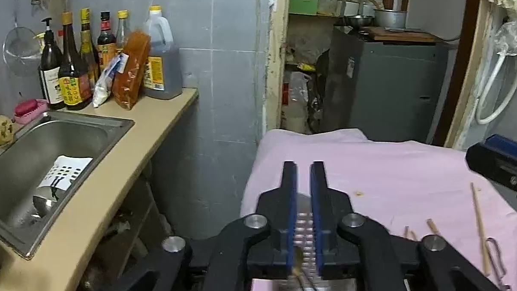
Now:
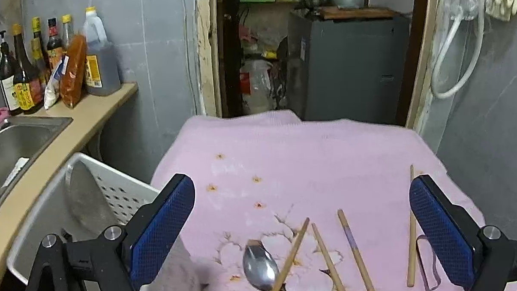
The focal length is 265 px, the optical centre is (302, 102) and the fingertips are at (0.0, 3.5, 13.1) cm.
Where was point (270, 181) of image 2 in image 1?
[371, 195]
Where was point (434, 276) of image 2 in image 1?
[501, 268]
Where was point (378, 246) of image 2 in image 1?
[461, 246]
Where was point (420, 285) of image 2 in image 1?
[493, 274]
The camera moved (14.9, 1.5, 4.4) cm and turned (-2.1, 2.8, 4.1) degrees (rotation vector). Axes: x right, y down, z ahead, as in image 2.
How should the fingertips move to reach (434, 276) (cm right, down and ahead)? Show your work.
Match in image 1: (501, 268)
Lens distortion: too large to triangulate
Estimated depth ≈ 23.1 cm
Right of the camera ≈ 15.4 cm
Down from the camera ≈ 20.3 cm
Offset = (right, down, depth) − fingertips = (15.4, 20.3, 23.1) − (0.0, 3.5, 13.1) = (15.4, 16.8, 10.0) cm
If I closed now, would that point be between the fingertips? no
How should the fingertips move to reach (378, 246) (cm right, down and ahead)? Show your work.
Match in image 1: (461, 246)
Lens distortion: too large to triangulate
Estimated depth ≈ 28.1 cm
Right of the camera ≈ 9.3 cm
Down from the camera ≈ 17.7 cm
Offset = (right, down, depth) − fingertips = (9.3, 17.7, 28.1) − (0.0, 3.5, 13.1) = (9.3, 14.2, 15.0) cm
If I closed now, would that point be between the fingertips? no
